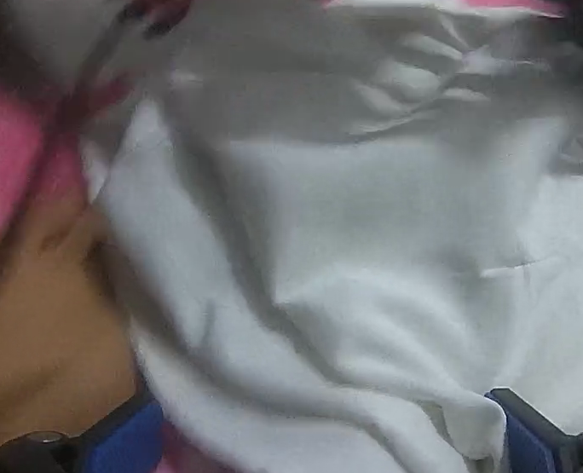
Could you check if the spot at pixel (26, 244) is closer to the camera than 30 cm? Reply YES or NO.
YES
What is the depth value of the spot at pixel (60, 172)? A rough figure will do.
The z-distance from the camera to the spot at pixel (60, 172) is 19 cm.
how far is the spot at pixel (216, 466) from the spot at pixel (21, 150) in real life
A rough figure will do.
The segment joining the spot at pixel (21, 150) and the spot at pixel (216, 466) has a length of 12 cm.
If I'm looking through this camera, how far away is the spot at pixel (21, 150)? A rough figure will do.
Relative to the camera, the spot at pixel (21, 150) sits at a depth of 19 cm.
Quick one: the spot at pixel (190, 454) nearer the lens than the spot at pixel (133, 325)? Reply YES or NO.
YES
Give the depth of the spot at pixel (41, 376) relative to the camera. A rough figure will do.
In camera coordinates, the spot at pixel (41, 376) has a depth of 15 cm.
Compute the depth of the spot at pixel (216, 466) in camera coordinates. A rough figure will do.
In this image, the depth of the spot at pixel (216, 466) is roughly 13 cm.
